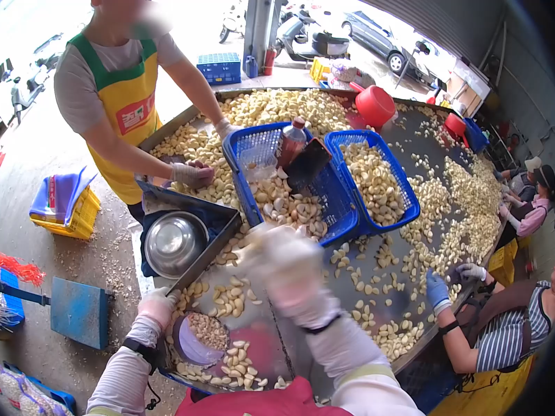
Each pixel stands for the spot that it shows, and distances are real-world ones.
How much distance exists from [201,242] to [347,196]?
15.33 inches

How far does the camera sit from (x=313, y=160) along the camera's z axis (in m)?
1.023

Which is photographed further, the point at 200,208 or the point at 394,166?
the point at 394,166

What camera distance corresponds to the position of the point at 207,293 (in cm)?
50.0

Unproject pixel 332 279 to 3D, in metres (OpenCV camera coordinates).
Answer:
(0.158, 0.200, 0.560)

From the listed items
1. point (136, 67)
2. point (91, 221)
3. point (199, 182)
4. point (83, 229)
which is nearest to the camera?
point (136, 67)

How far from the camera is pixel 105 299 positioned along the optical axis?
0.952 metres

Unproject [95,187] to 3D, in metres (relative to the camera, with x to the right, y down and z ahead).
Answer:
(-1.545, -0.171, 1.314)

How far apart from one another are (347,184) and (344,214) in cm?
7.7

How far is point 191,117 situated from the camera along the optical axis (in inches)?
30.37

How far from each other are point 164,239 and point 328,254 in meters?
0.461

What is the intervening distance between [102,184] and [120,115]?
1427 millimetres

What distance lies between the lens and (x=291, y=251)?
289mm

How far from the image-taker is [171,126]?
2.305 ft

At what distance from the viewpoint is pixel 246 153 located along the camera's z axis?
0.573 meters

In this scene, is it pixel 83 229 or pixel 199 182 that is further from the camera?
pixel 83 229

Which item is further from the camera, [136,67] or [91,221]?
[91,221]

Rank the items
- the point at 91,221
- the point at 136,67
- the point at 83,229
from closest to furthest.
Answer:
1. the point at 136,67
2. the point at 83,229
3. the point at 91,221

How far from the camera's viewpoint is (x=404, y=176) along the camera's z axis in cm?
58.1

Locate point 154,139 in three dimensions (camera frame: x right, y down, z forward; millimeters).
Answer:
(-449, -256, 661)

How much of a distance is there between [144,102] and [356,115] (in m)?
0.981

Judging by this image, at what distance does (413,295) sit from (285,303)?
21.96 inches

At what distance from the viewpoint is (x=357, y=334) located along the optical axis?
0.301 m
